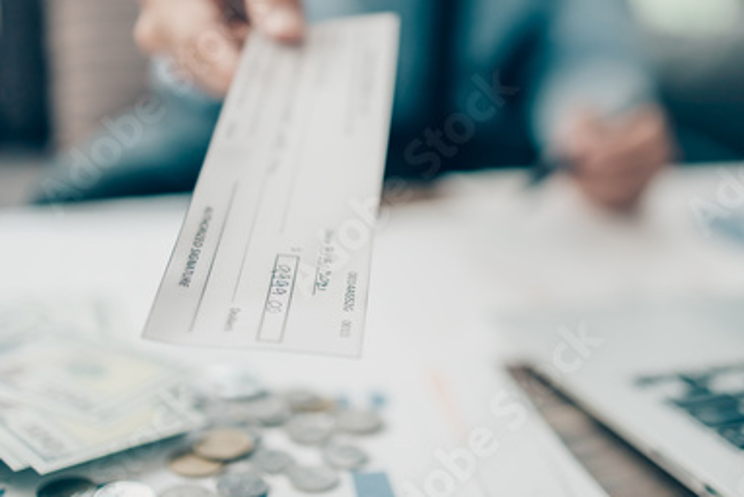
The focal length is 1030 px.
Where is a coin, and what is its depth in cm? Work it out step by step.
Position in the image: (228, 382)
Opposite edges: (197, 381), (265, 390)
Apparent size = sqrt((265 - 197)**2 + (390 - 381)**2) = 69 px
Physical size ~ 2.8 cm
Distance = focal length * physical size / apparent size = 1030 * 2.8 / 69 = 41.8 cm
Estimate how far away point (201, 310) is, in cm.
31.0
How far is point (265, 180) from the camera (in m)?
0.342
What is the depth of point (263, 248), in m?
0.324
